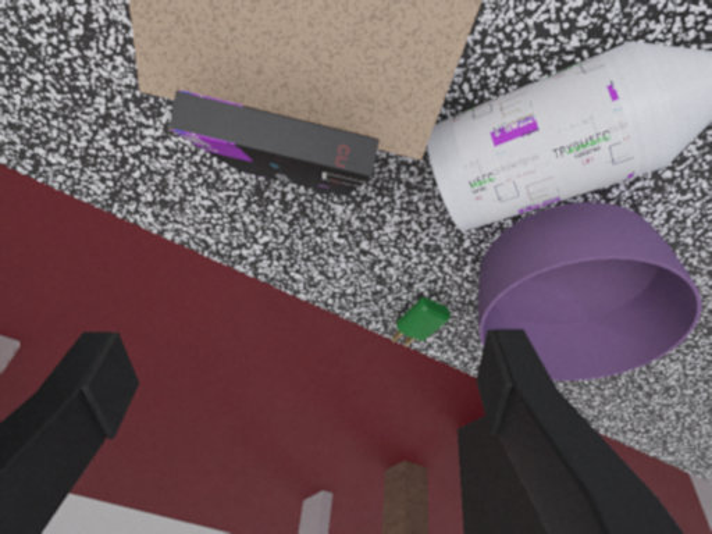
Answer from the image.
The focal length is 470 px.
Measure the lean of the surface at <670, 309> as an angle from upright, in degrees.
4°.

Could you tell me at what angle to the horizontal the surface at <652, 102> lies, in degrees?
36°.

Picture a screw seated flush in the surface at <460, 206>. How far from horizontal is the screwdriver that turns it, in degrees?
86°.

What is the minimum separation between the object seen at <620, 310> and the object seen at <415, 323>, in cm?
3.0 cm.

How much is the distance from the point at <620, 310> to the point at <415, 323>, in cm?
16.1 cm.

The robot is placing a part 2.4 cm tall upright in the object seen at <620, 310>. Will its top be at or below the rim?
Yes.

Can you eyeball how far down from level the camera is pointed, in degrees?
44°.

